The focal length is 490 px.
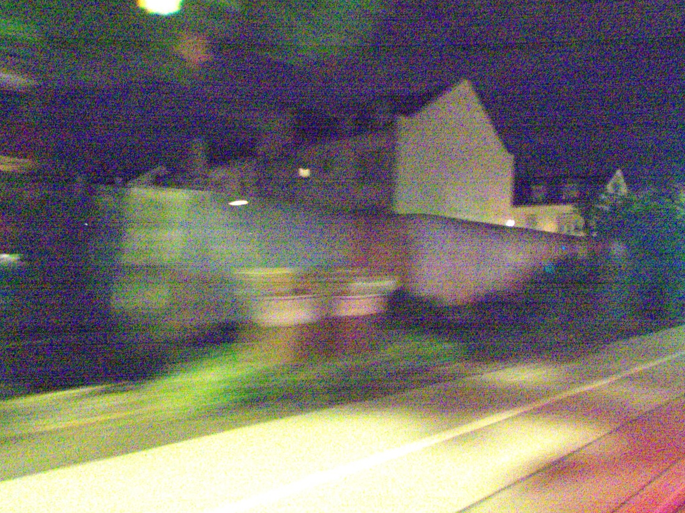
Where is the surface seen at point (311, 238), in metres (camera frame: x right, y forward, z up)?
(-0.40, 6.52, 0.23)

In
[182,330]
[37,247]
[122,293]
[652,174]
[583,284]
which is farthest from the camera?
[652,174]

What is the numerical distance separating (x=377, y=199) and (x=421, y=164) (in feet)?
8.49

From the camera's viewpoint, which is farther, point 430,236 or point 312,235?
point 430,236

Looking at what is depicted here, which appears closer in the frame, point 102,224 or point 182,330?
point 182,330

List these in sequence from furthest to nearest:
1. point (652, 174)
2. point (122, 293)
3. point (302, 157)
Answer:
point (302, 157) > point (652, 174) > point (122, 293)

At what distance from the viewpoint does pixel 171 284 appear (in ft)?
17.7

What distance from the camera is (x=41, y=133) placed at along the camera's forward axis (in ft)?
48.7

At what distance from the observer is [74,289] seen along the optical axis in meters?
7.01

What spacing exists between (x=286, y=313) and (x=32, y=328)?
4067 millimetres

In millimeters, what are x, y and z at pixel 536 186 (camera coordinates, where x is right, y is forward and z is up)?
(17032, 41876, 5929)

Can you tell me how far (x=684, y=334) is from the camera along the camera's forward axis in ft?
28.1

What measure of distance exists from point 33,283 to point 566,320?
26.9 feet

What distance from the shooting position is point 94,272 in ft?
23.1

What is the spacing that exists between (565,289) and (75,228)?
8079 millimetres

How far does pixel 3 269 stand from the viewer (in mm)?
5004

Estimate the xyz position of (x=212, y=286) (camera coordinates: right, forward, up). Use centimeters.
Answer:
(-147, 558, -33)

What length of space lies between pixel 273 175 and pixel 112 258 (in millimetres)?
22862

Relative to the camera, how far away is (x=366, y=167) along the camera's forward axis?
23.6m

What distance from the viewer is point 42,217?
6.75 m

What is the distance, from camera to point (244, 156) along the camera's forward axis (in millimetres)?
31415

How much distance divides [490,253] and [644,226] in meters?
5.16
